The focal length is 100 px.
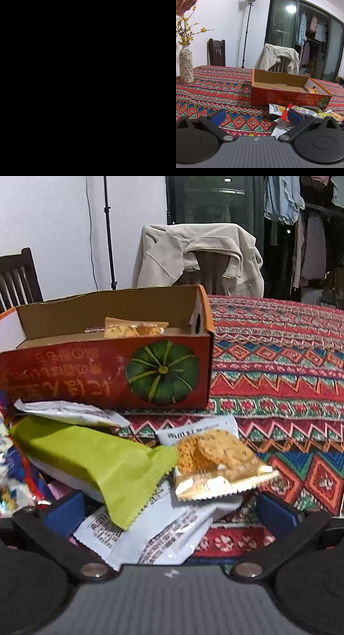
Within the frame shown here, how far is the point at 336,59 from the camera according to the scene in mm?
2112

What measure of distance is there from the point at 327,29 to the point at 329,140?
3.63 m

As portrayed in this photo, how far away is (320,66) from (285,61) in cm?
295.4

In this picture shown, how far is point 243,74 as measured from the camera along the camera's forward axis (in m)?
0.61

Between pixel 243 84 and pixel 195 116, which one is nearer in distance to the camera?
pixel 195 116

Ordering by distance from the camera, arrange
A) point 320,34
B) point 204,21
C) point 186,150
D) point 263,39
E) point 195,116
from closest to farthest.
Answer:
point 186,150 → point 195,116 → point 204,21 → point 263,39 → point 320,34

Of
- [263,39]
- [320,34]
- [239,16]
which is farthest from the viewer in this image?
[320,34]

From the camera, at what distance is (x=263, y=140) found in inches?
2.25

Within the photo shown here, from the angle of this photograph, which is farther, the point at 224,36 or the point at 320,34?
the point at 320,34

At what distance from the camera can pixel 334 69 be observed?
2.24 meters

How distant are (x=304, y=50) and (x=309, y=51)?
0.32 metres

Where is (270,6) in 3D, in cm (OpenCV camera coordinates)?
(23.7, -168.4, 159.0)

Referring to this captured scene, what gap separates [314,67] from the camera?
12.010 feet

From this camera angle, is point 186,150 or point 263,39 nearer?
point 186,150

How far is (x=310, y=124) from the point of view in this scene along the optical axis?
0.249ft

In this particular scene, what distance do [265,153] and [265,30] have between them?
2.08m

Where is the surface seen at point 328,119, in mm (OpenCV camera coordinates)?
(72, 35, 76)

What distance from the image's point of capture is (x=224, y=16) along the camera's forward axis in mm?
925

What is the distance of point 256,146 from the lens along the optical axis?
0.164 ft

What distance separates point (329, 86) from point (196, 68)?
107.8cm

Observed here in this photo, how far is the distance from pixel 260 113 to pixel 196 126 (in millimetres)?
229

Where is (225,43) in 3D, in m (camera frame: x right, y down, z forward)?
(-0.464, -0.549, 1.167)

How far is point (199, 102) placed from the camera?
27.7 cm
